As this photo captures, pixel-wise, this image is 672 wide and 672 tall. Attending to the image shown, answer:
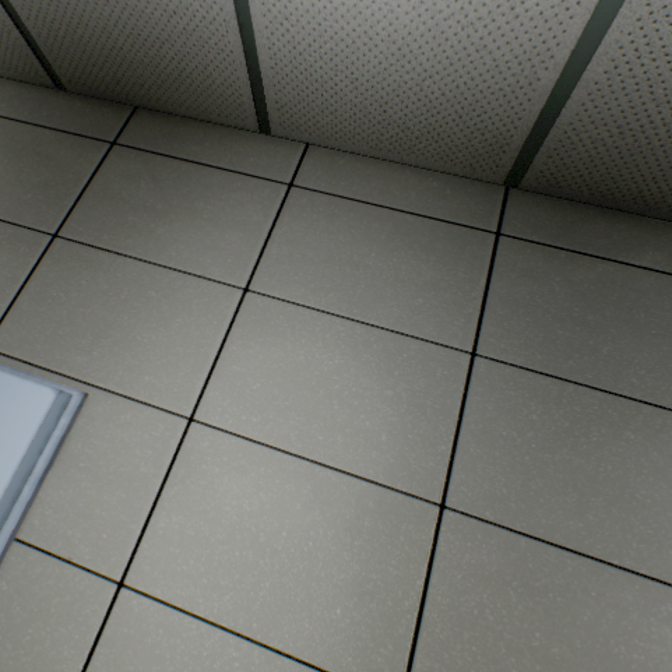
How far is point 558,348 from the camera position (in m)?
1.53

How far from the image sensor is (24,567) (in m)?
1.29

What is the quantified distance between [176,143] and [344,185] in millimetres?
753

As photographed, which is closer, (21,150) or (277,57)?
(277,57)

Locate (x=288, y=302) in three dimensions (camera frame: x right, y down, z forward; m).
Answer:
(-0.17, -0.12, 1.58)

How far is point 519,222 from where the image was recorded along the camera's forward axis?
1.69 meters

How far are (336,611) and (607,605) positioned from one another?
0.72 m

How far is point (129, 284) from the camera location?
1.60 m

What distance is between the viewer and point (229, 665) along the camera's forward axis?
1219mm

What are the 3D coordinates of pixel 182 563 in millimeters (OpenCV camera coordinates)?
(-447, 651, 1297)

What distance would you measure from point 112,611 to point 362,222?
1.47 m

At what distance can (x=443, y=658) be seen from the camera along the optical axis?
1234mm

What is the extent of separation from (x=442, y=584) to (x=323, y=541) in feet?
1.12

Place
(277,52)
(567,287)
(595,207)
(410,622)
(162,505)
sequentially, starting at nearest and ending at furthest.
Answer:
(410,622) → (162,505) → (277,52) → (567,287) → (595,207)

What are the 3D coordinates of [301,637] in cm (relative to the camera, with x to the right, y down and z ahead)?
(-10, 80, 124)

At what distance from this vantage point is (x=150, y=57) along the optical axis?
1610 millimetres

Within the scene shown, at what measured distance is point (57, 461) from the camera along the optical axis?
4.55 ft

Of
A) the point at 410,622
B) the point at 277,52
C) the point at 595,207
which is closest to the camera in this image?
the point at 410,622

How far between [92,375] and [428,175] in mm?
1451

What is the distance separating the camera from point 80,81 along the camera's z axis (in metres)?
1.83

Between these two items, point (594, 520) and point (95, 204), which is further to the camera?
point (95, 204)

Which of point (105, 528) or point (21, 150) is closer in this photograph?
point (105, 528)

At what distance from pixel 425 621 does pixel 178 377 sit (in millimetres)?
1014
